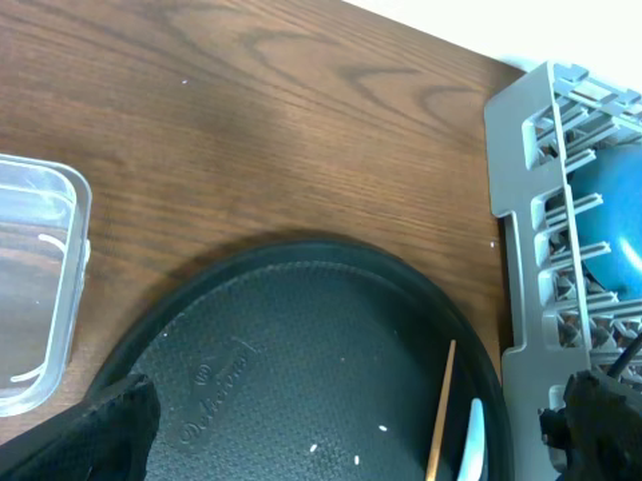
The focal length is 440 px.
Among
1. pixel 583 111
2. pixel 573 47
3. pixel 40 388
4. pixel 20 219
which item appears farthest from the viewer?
pixel 573 47

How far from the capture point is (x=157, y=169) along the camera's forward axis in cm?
37.4

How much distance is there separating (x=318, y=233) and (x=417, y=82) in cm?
23.9

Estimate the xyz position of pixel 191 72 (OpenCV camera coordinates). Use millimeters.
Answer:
(-117, -154, 411)

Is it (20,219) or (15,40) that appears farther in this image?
(15,40)

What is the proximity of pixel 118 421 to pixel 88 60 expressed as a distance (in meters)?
0.38

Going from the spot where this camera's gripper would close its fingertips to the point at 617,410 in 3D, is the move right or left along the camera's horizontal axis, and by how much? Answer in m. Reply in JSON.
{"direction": "right", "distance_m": 0.045}

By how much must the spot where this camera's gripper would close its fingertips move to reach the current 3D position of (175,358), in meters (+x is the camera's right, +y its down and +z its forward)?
(-0.116, 0.055, 0.240)

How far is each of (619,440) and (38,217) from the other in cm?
35.3

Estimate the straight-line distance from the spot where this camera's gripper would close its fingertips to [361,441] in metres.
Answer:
0.30

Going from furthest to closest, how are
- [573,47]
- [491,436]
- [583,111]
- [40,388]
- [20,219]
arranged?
1. [573,47]
2. [583,111]
3. [491,436]
4. [20,219]
5. [40,388]

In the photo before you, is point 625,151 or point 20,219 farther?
point 625,151

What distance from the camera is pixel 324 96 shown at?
456mm

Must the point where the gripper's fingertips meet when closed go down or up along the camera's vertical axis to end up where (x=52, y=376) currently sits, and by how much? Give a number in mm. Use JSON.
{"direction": "down", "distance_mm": 53}

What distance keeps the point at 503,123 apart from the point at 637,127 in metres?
0.20

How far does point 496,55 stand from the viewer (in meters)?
0.57

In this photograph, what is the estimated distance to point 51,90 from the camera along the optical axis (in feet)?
1.19

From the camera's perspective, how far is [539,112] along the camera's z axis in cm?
45.0

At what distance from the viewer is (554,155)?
47.0cm

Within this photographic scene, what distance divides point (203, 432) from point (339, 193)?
0.24 m

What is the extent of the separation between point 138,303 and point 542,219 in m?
0.38

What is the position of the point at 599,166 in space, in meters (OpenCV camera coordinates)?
(0.310, -0.083, 0.453)

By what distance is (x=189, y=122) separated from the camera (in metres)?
0.40

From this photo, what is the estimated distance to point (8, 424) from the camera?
295mm

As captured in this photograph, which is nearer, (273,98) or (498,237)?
(273,98)

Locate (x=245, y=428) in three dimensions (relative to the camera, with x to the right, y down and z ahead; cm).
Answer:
(-5.7, 14.3, 33.7)

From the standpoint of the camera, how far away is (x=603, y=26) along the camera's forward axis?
50.2cm
